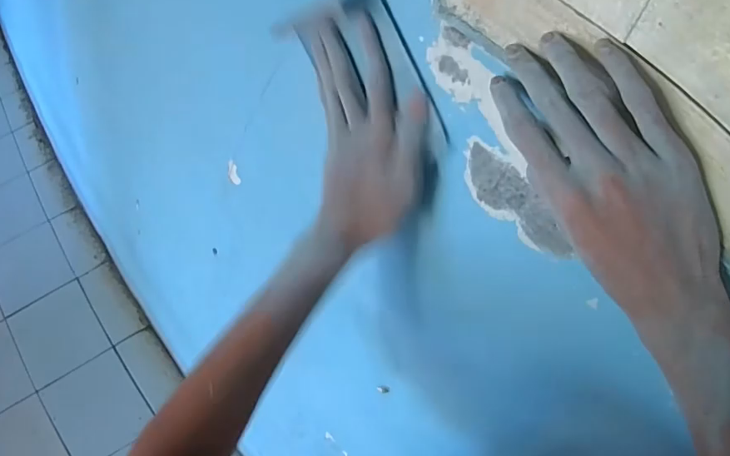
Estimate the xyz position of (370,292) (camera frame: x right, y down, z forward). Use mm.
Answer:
(5, 61, 486)

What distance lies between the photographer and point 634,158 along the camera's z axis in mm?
206

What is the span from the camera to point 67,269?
1605 mm

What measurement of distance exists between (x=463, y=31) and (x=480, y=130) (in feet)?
0.207

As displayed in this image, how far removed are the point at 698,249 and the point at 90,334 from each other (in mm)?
1685

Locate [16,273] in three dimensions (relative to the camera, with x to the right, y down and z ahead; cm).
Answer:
(-124.5, 16.0, 152.4)

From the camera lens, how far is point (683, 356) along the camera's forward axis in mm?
210

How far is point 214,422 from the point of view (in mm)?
320

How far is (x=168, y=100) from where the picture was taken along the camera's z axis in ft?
2.171

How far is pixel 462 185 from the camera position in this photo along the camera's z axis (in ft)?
1.108

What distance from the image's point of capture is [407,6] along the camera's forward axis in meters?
0.303

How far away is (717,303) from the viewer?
0.203 meters

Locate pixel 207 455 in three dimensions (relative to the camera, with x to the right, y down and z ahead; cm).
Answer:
(-11.0, 15.9, 32.2)

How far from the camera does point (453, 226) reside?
36.3 centimetres
